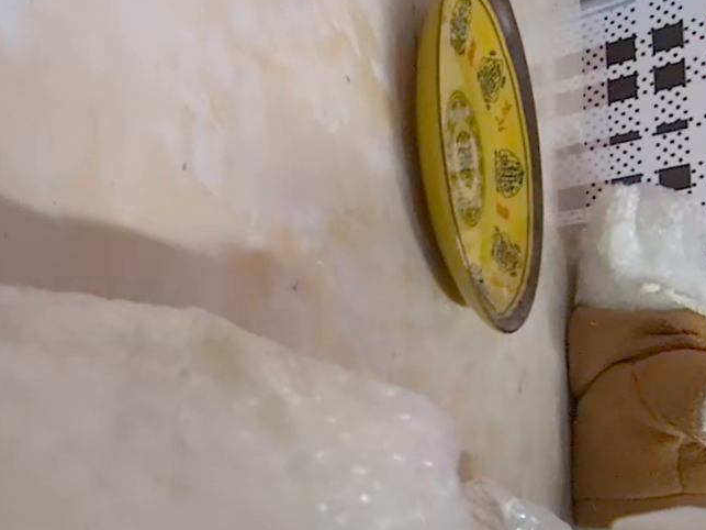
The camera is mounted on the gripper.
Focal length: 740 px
**Question:** I need to know which of point (546, 45) and point (4, 228) is farther from the camera.
**Answer:** point (546, 45)

**Question:** Is point (460, 269) more in the foreground than point (676, 199)? Reply YES or NO.
**Answer:** YES

**Question:** Which is nearest the camera out of point (704, 423) and point (159, 263)?
**Answer:** point (159, 263)

**Question:** How far away does point (155, 37) sit from the point where this was shot? Round it.
**Answer:** 7 in

